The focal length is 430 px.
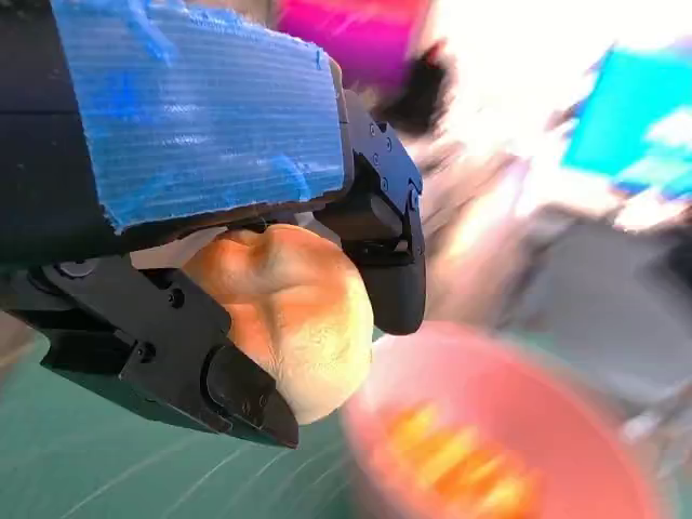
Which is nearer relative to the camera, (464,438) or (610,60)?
(464,438)

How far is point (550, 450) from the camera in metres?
0.314

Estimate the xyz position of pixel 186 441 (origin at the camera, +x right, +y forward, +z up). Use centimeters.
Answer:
(-11.6, 30.9, -13.1)

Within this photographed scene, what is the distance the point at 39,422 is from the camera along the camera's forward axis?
0.293m

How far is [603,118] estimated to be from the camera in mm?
1105

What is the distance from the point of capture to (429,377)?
1.124ft

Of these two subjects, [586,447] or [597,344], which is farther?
[597,344]

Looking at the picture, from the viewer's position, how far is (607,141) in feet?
3.676

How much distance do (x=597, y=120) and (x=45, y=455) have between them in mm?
1302

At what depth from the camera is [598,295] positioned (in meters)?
0.966

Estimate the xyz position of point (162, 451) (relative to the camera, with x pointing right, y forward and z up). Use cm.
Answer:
(-12.8, 29.7, -13.3)

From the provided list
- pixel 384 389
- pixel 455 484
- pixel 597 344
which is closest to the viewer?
pixel 455 484

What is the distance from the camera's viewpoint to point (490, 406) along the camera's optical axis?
0.349m

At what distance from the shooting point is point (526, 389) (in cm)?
34.0

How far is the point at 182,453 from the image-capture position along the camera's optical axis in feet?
0.982

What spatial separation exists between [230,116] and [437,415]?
33.3 centimetres

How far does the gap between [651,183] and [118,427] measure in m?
1.328

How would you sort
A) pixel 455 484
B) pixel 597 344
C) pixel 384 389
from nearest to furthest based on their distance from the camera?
pixel 455 484 < pixel 384 389 < pixel 597 344

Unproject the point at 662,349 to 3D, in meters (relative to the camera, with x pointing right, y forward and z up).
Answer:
(0.721, 0.953, -0.199)

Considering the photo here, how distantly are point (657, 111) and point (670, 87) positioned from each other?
0.060m

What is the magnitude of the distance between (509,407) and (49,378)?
14.46 inches

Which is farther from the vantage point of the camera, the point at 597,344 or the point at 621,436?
the point at 597,344

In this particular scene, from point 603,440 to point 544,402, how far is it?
0.048 metres
